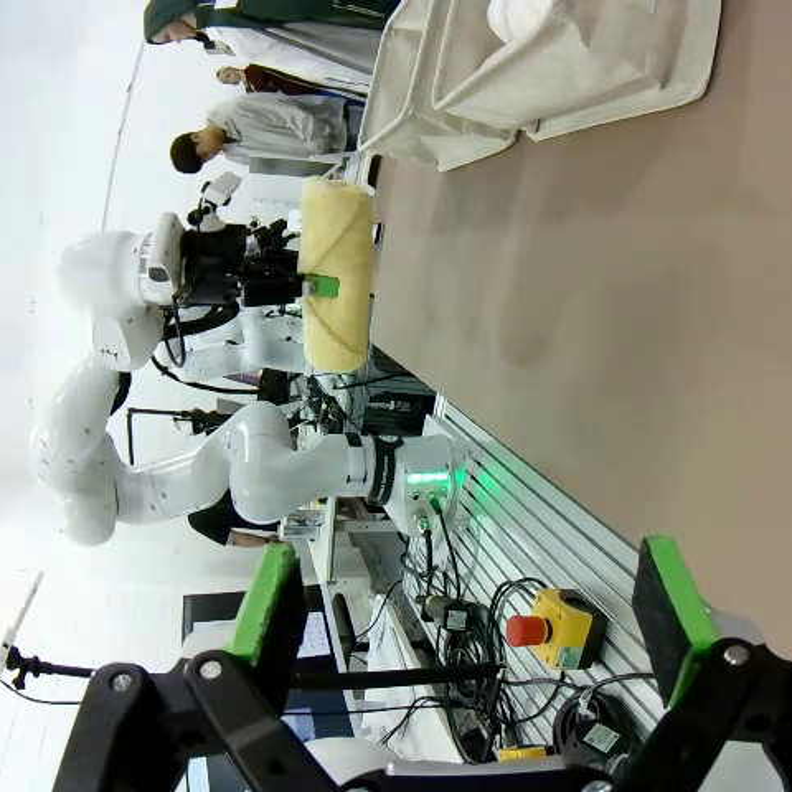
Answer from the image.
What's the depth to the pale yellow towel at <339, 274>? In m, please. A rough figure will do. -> The range from the camera to the pale yellow towel at <339, 274> is 0.62 metres.
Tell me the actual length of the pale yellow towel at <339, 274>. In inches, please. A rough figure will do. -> The true length of the pale yellow towel at <339, 274>, not its pixel size, is 8 inches.
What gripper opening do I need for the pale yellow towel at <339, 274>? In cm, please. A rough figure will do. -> The true width of the pale yellow towel at <339, 274> is 8 centimetres.
